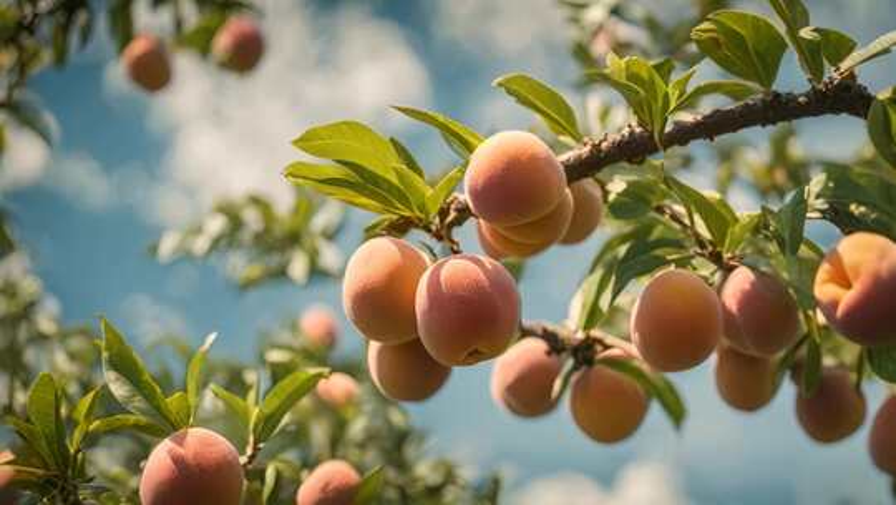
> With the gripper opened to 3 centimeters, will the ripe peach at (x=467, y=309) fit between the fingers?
No
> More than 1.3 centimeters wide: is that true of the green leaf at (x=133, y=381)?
Yes
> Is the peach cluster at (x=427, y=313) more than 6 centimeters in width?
Yes
